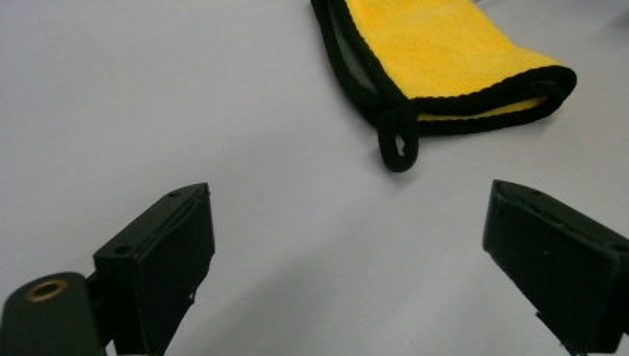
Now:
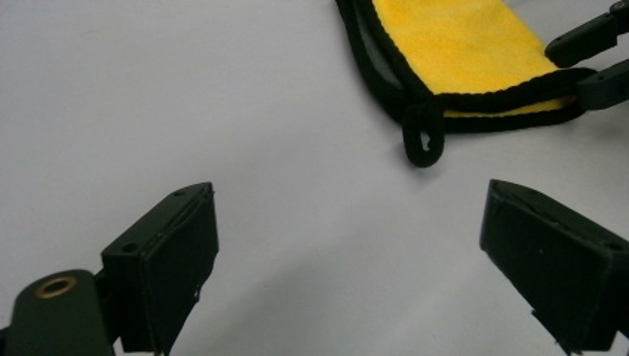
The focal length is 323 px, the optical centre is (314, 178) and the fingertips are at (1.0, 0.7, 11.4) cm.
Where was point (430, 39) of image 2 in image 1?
[404, 42]
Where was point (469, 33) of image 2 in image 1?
[443, 36]
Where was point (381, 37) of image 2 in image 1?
[356, 41]
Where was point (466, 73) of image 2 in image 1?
[440, 76]
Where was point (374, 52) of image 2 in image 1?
[349, 56]
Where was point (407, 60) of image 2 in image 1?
[381, 64]
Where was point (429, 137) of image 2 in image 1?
[404, 141]
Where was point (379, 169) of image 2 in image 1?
[357, 174]
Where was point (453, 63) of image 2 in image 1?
[427, 66]
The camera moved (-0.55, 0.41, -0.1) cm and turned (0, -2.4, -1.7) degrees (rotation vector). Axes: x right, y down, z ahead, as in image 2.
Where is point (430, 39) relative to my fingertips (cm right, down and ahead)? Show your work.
Match in image 1: (404, 42)
Lens distortion: small
Corrected for the turn = (404, 42) rotated by (0, 2.4, 1.7) degrees = (423, 43)
Disparity in x = 423 − 430 = -7 px, too small to triangulate
Depth ≈ 23.5 cm
Right of the camera = (x − centre x) × depth / focal length = (430 − 314) × 23.5 / 323 = 8.4 cm
Down from the camera = (y − centre y) × depth / focal length = (39 − 178) × 23.5 / 323 = -10.1 cm
Offset = (right, down, depth) − fingertips = (8.4, -10.1, 23.5) − (1.0, 0.7, 11.4) = (7.4, -10.8, 12.1) cm
Between the fingers? no
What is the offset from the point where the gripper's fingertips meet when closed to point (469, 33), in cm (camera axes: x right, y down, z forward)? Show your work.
Match in image 1: (443, 36)
Lens distortion: small
Corrected for the turn = (443, 36) rotated by (0, 2.4, 1.7) degrees = (463, 38)
Disparity in x = 463 − 469 = -6 px, too small to triangulate
Depth ≈ 24.5 cm
Right of the camera = (x − centre x) × depth / focal length = (469 − 314) × 24.5 / 323 = 11.8 cm
Down from the camera = (y − centre y) × depth / focal length = (33 − 178) × 24.5 / 323 = -11.0 cm
Offset = (right, down, depth) − fingertips = (11.8, -11.0, 24.5) − (1.0, 0.7, 11.4) = (10.8, -11.7, 13.1) cm
Between the fingers? no
